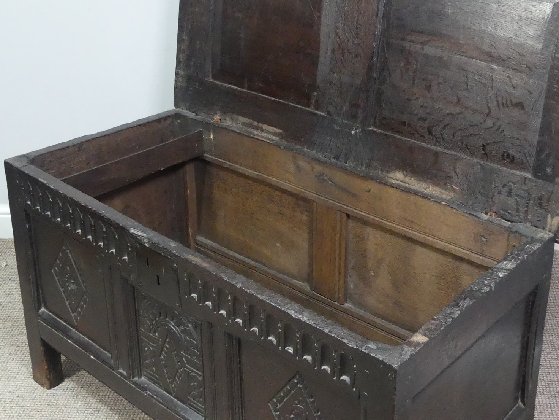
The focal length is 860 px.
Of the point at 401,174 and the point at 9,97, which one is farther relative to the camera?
the point at 9,97

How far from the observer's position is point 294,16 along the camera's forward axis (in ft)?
6.48

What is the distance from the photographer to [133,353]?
6.08ft

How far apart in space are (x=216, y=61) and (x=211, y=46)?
0.13 ft

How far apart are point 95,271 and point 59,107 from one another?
970 mm

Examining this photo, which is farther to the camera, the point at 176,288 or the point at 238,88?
the point at 238,88

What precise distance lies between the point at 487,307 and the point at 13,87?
1.76 metres

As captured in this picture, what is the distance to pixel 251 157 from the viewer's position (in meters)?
2.15

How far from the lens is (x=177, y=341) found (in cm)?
172

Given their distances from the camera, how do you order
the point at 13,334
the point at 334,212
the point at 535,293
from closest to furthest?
the point at 535,293, the point at 334,212, the point at 13,334

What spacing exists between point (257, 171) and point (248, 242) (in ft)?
0.72

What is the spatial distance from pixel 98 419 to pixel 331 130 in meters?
0.88

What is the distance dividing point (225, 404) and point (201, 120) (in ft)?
2.73

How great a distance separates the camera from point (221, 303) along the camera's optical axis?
1554mm

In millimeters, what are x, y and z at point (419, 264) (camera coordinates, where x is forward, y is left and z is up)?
(1916, -313, -123)

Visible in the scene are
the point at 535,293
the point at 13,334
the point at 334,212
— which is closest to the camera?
the point at 535,293

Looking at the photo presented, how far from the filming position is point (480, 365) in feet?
5.06

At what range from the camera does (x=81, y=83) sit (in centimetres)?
264

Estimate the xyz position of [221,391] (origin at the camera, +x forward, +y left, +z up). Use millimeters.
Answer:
(1645, 109, -344)

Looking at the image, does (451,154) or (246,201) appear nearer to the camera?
(451,154)

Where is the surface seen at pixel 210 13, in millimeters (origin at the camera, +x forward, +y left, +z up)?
(2157, 169, 483)

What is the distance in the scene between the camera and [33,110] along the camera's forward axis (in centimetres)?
270

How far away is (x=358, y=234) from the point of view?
2.02 m
